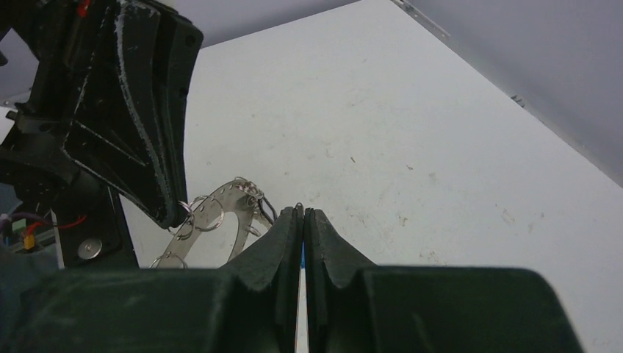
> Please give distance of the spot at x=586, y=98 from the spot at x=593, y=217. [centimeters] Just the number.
21.2
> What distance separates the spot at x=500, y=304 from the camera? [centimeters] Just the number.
3.1
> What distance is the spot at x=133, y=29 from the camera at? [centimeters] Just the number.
16.2
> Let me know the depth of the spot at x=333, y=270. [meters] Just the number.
0.076
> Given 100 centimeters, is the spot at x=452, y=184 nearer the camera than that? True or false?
True.
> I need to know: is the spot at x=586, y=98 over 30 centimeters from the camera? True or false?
True.
